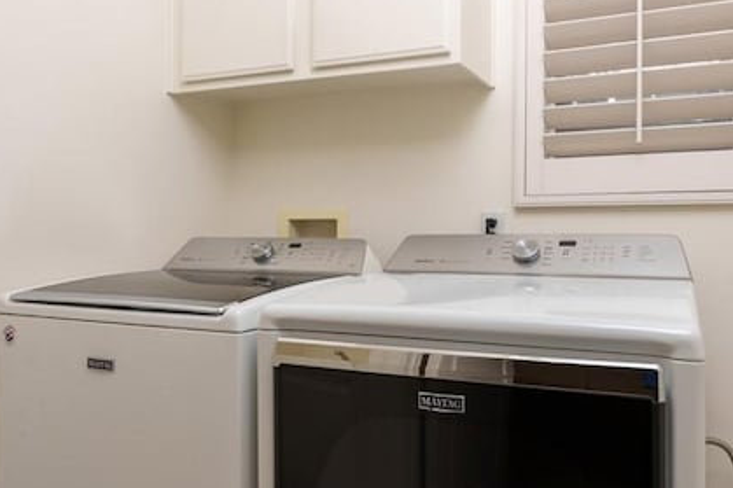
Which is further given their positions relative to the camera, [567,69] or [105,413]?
[567,69]

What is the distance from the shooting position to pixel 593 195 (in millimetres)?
1604

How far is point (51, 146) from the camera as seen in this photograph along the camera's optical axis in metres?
1.47

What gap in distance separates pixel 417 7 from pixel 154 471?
3.74ft

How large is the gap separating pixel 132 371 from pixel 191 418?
0.50 feet

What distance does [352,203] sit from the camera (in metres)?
1.91

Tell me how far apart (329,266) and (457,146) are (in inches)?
21.1

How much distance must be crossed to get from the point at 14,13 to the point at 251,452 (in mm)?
1052

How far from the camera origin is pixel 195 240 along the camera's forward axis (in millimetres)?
1813

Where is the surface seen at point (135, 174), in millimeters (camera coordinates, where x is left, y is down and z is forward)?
(612, -186, 1707)

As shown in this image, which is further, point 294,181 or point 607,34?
point 294,181

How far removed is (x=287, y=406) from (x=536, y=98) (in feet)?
3.52

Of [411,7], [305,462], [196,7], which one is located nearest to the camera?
[305,462]

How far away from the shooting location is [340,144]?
76.3 inches

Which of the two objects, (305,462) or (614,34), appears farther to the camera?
(614,34)

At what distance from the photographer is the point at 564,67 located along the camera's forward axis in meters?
1.63

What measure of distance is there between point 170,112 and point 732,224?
1517mm

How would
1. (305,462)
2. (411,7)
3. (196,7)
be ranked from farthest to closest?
(196,7) → (411,7) → (305,462)

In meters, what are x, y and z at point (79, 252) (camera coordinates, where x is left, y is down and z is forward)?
(0.69, 0.02, 1.56)

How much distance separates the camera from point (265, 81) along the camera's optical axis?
1707 millimetres

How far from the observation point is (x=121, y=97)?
1659mm

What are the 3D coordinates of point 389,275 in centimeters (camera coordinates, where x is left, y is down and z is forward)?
(-6, 8, 154)

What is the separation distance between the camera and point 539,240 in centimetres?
148
